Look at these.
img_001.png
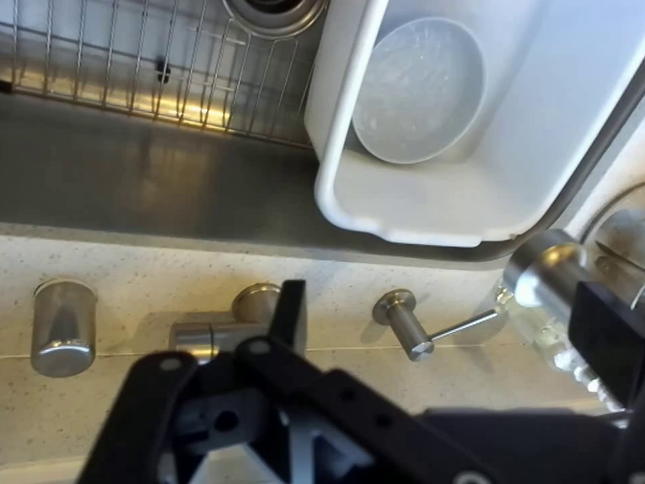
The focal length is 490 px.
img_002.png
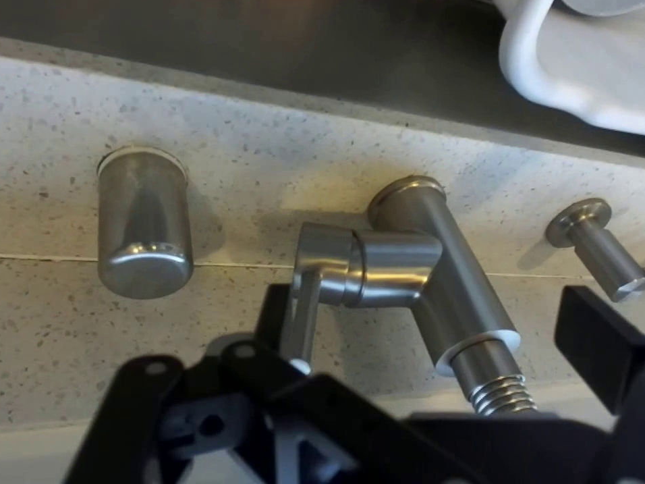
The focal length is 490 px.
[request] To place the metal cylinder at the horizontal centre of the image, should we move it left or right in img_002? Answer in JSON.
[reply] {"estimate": "right"}
